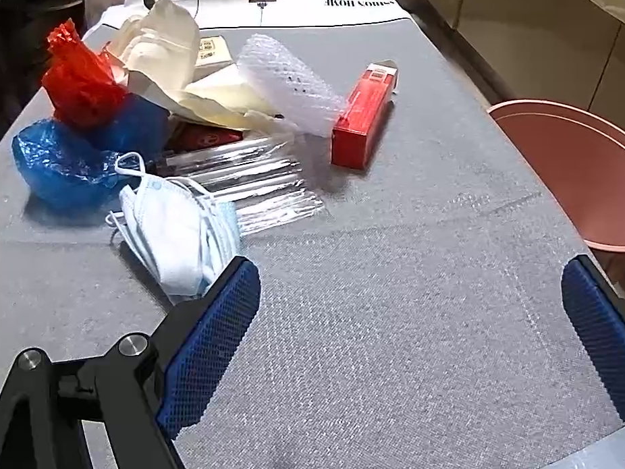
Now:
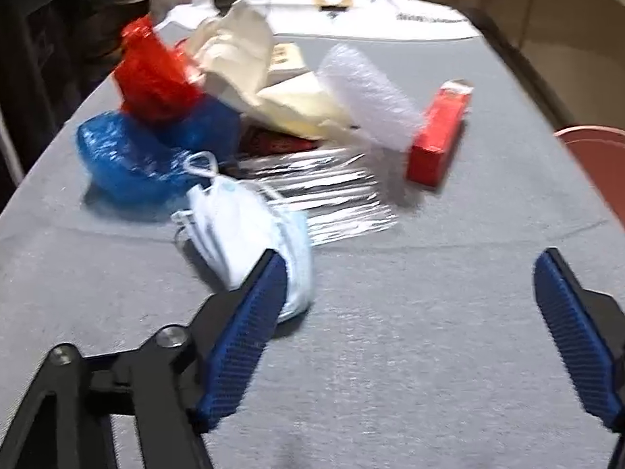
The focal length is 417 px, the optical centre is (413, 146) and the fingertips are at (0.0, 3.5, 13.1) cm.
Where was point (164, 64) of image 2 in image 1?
[89, 67]
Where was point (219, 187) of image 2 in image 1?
[146, 186]
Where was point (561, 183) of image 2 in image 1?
[491, 158]
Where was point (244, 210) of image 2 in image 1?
[171, 207]
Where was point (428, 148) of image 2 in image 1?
[353, 131]
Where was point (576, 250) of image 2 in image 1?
[508, 225]
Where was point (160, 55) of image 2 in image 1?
[85, 58]
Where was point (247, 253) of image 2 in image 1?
[174, 249]
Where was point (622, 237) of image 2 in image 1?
[555, 209]
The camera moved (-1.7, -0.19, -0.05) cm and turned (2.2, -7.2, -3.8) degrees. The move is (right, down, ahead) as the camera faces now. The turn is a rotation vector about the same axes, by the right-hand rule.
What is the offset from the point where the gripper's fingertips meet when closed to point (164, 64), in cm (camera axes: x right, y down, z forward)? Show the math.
In image 1: (89, 67)
Lens distortion: too large to triangulate
Depth ≈ 23.3 cm
Right of the camera ≈ -16.2 cm
Down from the camera ≈ -5.3 cm
Offset = (right, down, depth) − fingertips = (-16.2, -5.3, 23.3) − (0.0, 3.5, 13.1) = (-16.2, -8.8, 10.2) cm
Between the fingers? no
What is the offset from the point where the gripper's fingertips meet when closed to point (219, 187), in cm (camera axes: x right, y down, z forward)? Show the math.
In image 1: (146, 186)
Lens distortion: too large to triangulate
Depth ≈ 22.5 cm
Right of the camera ≈ -11.4 cm
Down from the camera ≈ 2.5 cm
Offset = (right, down, depth) − fingertips = (-11.4, 2.5, 22.5) − (0.0, 3.5, 13.1) = (-11.4, -1.0, 9.4) cm
Between the fingers? no
